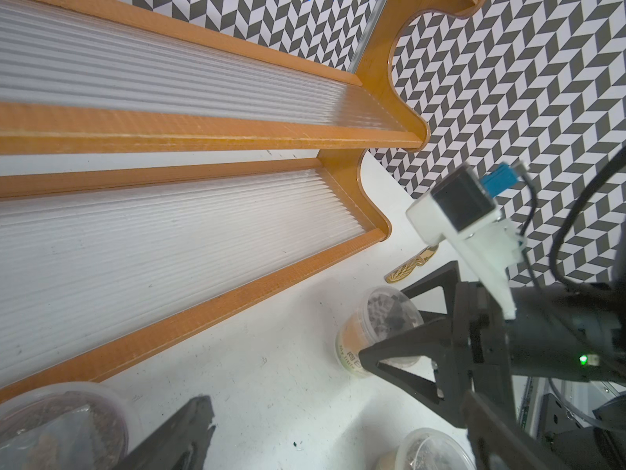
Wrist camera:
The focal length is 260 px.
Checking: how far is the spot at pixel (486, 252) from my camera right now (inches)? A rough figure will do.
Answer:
6 inches
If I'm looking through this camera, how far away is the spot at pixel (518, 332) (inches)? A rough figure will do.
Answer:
6 inches
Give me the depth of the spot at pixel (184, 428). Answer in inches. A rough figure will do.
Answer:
3 inches
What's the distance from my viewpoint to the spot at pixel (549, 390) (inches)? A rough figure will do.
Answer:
15 inches
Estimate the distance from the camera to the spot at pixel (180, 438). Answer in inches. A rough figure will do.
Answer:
3 inches
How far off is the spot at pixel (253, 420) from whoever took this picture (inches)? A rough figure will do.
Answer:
8 inches
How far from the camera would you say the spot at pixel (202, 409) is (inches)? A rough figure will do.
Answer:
3 inches
